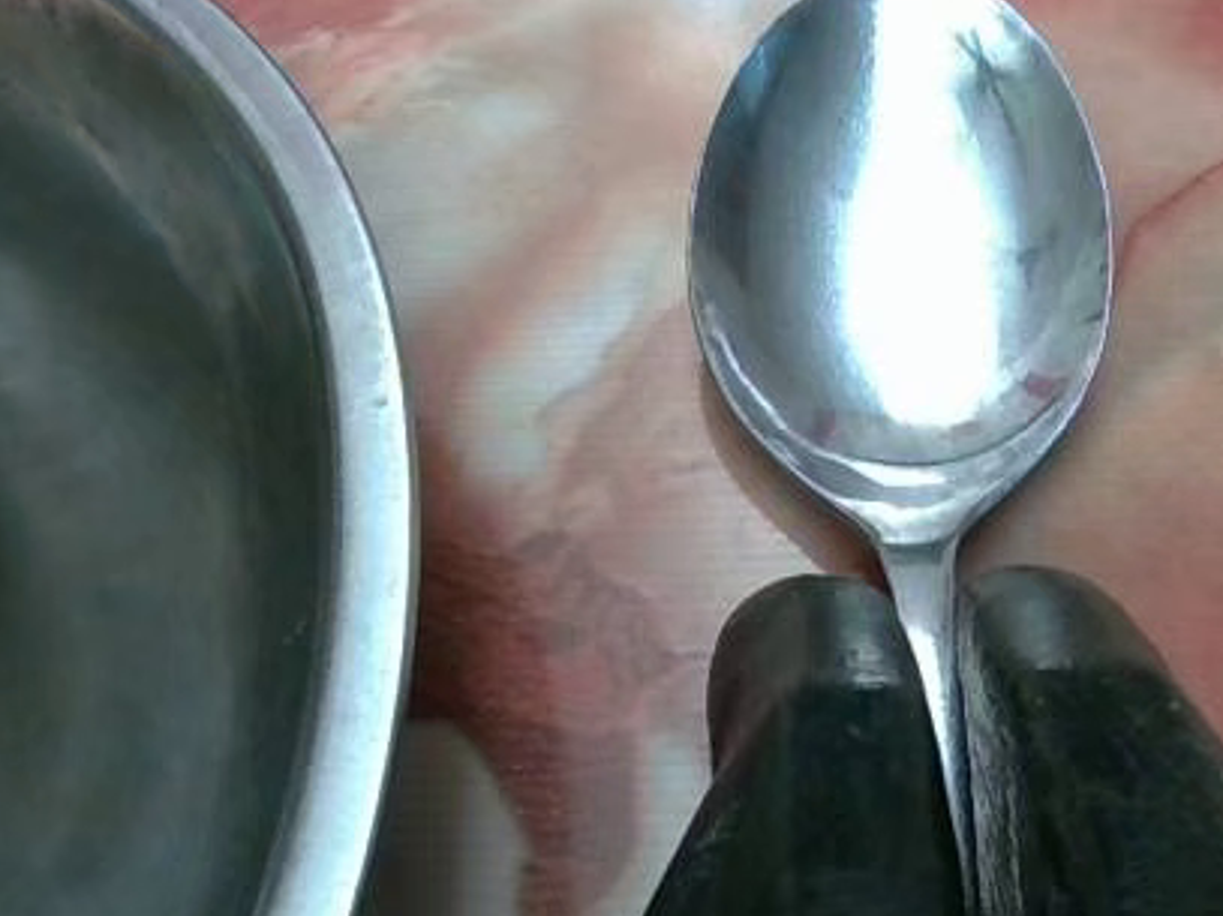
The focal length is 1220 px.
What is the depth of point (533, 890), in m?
0.094
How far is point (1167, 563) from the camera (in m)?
0.109
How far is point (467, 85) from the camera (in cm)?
14.2
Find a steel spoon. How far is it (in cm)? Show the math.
Position in the image: (905, 217)
Edges: (708, 365), (1046, 451)
Span in pixels = sqrt((1046 - 708)**2 + (451 - 365)**2) = 349 px
Actual span ~ 3.3 cm
Depth = focal length * actual span / span in pixels = 1220 * 3.3 / 349 = 11.5 cm
